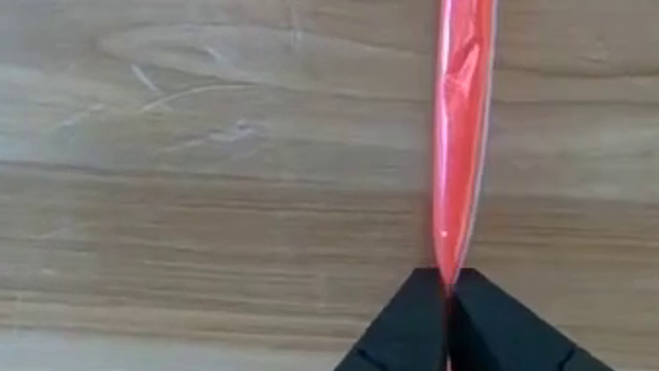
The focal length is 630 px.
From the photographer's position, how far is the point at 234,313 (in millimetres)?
115

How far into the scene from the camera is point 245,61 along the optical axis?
0.333 ft

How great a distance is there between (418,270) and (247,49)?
0.044 m

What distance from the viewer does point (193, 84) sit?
0.103 m

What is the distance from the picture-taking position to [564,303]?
110 mm

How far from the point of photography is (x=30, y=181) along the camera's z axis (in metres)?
0.110

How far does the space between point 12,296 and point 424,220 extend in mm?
73

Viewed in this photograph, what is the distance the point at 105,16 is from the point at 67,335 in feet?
0.187

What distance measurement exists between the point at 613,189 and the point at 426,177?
0.105 feet

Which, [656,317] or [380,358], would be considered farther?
[656,317]

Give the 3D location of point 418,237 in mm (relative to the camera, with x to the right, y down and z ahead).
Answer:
(16, 9, 108)

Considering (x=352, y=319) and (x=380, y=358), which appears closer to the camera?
(x=380, y=358)

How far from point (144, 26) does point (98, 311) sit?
0.167 feet

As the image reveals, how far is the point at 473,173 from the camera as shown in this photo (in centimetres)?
10.2

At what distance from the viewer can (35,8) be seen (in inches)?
4.01

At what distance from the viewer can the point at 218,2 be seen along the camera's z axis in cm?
9.9

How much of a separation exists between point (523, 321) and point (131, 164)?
0.067 metres

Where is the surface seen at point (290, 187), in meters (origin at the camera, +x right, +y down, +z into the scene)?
(-0.006, 0.000, 0.107)

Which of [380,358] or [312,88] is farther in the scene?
[312,88]

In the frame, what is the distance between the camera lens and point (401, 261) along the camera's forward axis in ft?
0.359

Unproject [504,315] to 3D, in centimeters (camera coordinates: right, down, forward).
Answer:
(2.3, 1.7, 8.2)
